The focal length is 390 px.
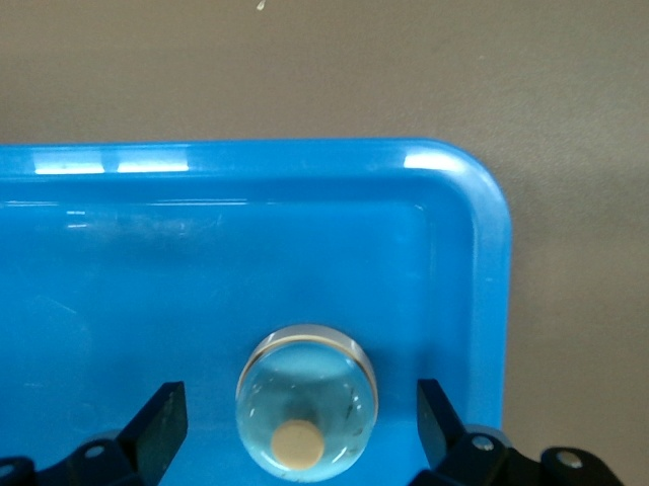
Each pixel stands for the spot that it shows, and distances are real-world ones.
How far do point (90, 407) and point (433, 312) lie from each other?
0.176m

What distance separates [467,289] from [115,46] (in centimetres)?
18.5

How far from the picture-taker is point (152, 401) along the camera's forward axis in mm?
130

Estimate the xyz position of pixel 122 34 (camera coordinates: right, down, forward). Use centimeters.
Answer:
(-9.2, -9.4, 17.4)

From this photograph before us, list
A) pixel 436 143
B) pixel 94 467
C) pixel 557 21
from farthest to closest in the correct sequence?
pixel 557 21 → pixel 436 143 → pixel 94 467

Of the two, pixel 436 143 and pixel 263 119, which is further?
pixel 263 119

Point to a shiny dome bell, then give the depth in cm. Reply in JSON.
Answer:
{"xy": [307, 403], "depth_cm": 14.9}

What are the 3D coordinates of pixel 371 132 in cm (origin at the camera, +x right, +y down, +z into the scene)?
(2.0, -5.0, 17.3)

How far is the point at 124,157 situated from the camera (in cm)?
14.7

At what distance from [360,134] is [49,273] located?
16.3 cm

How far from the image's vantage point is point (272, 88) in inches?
6.80

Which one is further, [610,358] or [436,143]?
[610,358]

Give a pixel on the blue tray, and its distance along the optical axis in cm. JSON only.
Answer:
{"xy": [202, 253], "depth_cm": 18.2}

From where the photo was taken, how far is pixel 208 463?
19.7cm

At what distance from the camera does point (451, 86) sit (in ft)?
0.551

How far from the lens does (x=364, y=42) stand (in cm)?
16.8

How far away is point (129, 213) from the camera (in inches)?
7.14

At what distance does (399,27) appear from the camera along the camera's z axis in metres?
0.166

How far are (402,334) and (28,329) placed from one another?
183 millimetres
